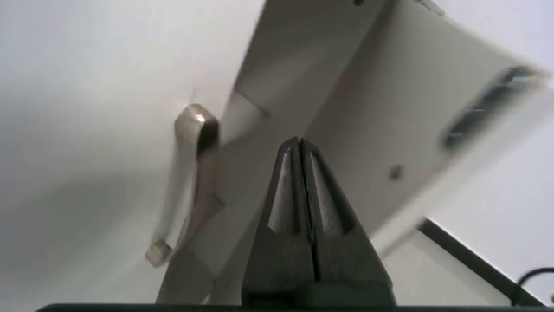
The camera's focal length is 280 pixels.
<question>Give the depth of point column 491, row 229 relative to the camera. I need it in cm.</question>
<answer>approx. 83.0 cm</answer>
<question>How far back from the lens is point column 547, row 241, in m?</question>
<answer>approx. 0.788 m</answer>
